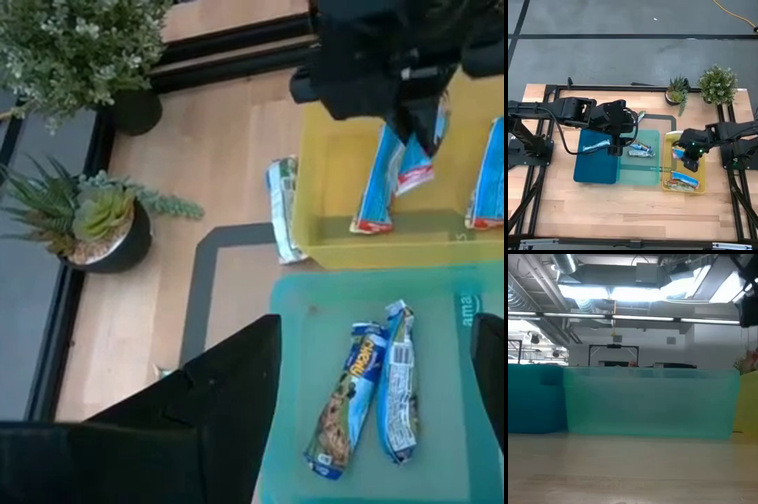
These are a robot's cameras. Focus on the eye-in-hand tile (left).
| which farther pixel (477,56) or pixel (415,395) | pixel (415,395) |
| farther target (pixel (244,290), pixel (463,322)) | pixel (244,290) |
| far object pixel (76,102) vs pixel (333,387) | pixel (76,102) |
| pixel (356,417) camera distance | 37.3cm |
| real distance pixel (356,417) to pixel (244,290) | 17.7cm |
| Euclidean distance pixel (463,322) to pixel (415,395) | 8.1cm |
